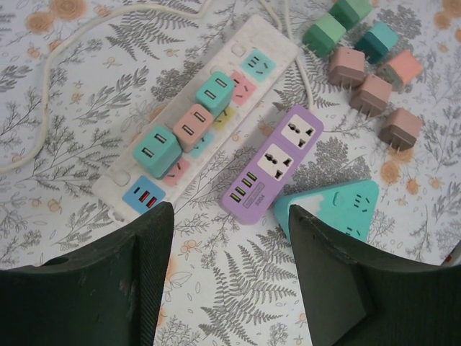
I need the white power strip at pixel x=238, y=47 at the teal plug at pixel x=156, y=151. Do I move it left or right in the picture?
left
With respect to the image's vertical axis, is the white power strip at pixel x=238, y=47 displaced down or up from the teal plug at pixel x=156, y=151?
up
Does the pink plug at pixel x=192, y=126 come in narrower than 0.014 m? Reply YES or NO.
NO
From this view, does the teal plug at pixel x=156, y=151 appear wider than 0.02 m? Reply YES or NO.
YES
